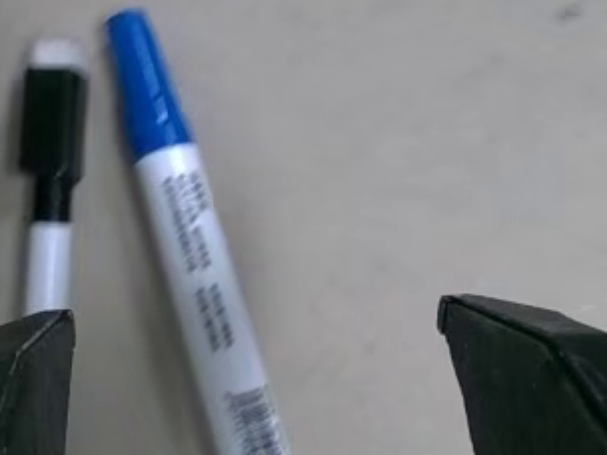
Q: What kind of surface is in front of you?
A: A plain, light greyish-beige surface
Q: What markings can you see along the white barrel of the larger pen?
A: Dark printed text and a barcode
Q: i need the depth for the thinner black-capped marker seen at x=50, y=172
I need it in centimetres.
A: 16.3 centimeters.
Q: Estimate how far the surface at x=252, y=368 lies from the blue-capped marker seen at x=206, y=294 in the physical scene. I need it in centimetres.
A: 1.8 centimeters.
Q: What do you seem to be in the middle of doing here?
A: Probably reaching to pick up a marker
Q: Give the depth of the surface at x=252, y=368 relative to the camera. I need it in centimetres.
A: 16.1 centimeters.
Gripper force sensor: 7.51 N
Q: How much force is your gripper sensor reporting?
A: 7.51 N
Q: Depth of the blue-capped marker seen at x=206, y=294 from the viewer in centimetres?
A: 16.4 centimeters.
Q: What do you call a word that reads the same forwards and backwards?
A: A palindrome
